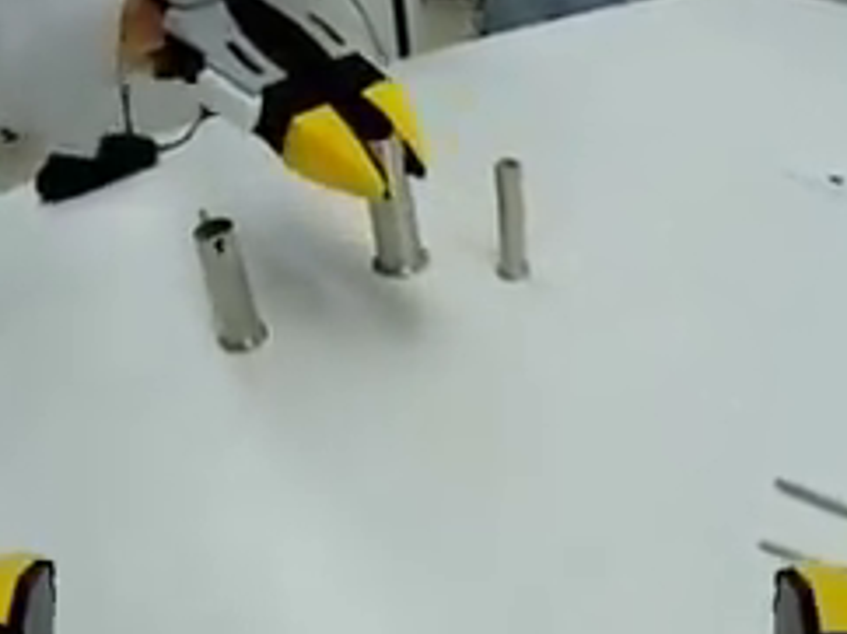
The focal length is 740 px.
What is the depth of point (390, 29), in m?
2.216
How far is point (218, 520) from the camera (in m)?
0.266
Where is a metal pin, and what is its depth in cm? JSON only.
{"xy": [243, 331], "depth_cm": 35.9}
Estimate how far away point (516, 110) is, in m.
0.611
